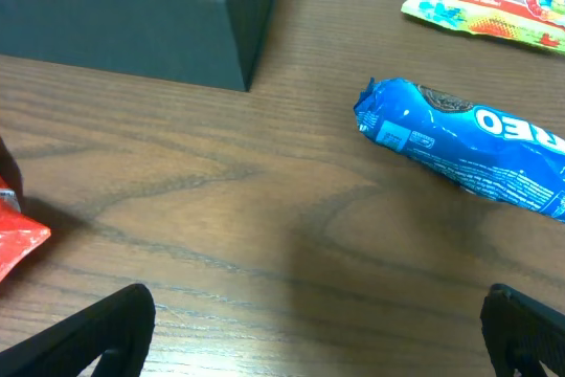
Using the blue Oreo packet @ 503,157 as the anchor, which vertical direction in the image is the red packet @ 16,235? Choose up or down.
a: up b: down
b
Determine whether a 2.2 in forward translation of the gripper leaves the fingertips short of the point level with the blue Oreo packet @ 503,157.
a: Yes b: No
a
Compared with the red packet @ 16,235, is the blue Oreo packet @ 503,157 further right or left in the photo?
a: right b: left
a
